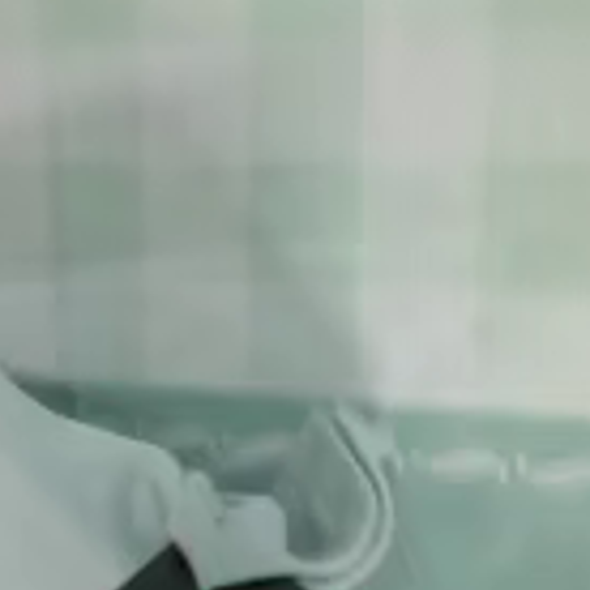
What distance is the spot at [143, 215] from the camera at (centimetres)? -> 36.7 cm
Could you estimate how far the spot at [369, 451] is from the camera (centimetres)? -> 36.3 cm
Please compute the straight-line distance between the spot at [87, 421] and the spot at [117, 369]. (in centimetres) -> 2.6 cm
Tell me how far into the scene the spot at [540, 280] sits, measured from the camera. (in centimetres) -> 34.2 cm
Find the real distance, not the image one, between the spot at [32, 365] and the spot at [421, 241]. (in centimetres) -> 16.0 cm
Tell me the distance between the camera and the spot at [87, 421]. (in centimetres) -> 38.5 cm
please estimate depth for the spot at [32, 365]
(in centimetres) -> 38.6 cm
